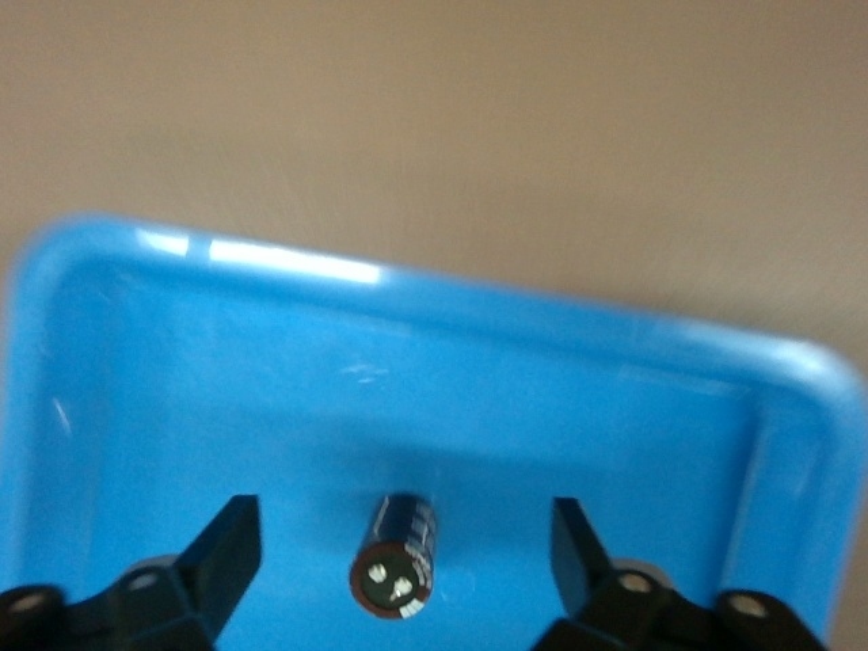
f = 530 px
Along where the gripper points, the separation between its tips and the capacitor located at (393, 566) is 16 millimeters.
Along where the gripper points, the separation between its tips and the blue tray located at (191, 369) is 67 millimeters.
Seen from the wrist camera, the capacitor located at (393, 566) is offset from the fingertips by 5 millimeters to the left.
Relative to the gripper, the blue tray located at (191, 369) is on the left.
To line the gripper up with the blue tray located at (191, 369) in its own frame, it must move 40 millimeters up.
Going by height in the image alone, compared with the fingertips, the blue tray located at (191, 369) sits higher.
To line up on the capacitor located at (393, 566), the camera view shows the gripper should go down.
